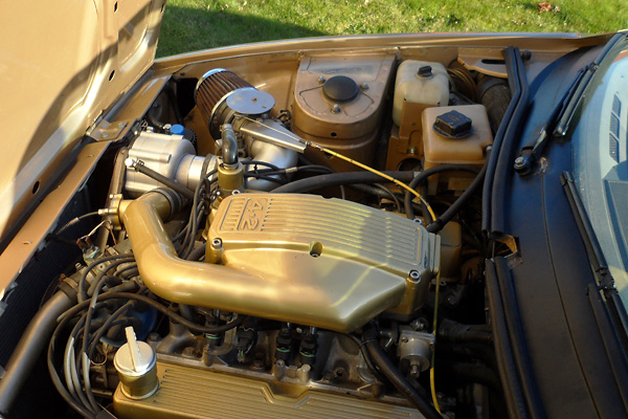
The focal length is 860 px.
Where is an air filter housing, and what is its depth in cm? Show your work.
Location: (217, 94)
Opposite edges: (209, 131), (226, 70)
Apparent size = sqrt((226 - 209)**2 + (131 - 70)**2) = 63 px
Physical size ~ 12.7 cm
Depth = focal length * physical size / apparent size = 860 * 12.7 / 63 = 173.4 cm
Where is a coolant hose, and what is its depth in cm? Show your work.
Location: (341, 180)
Opposite edges: (272, 191), (415, 173)
Apparent size = sqrt((415 - 272)**2 + (191 - 173)**2) = 144 px
Physical size ~ 25.5 cm
Depth = focal length * physical size / apparent size = 860 * 25.5 / 144 = 152.3 cm
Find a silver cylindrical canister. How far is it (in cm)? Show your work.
Location: (136, 368)
Opposite edges: (129, 327), (142, 398)
Apparent size = sqrt((142 - 129)**2 + (398 - 327)**2) = 72 px
Physical size ~ 10.2 cm
Depth = focal length * physical size / apparent size = 860 * 10.2 / 72 = 121.8 cm
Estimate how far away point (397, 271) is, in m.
1.227
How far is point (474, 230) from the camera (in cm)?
152.6
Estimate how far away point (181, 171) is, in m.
1.555
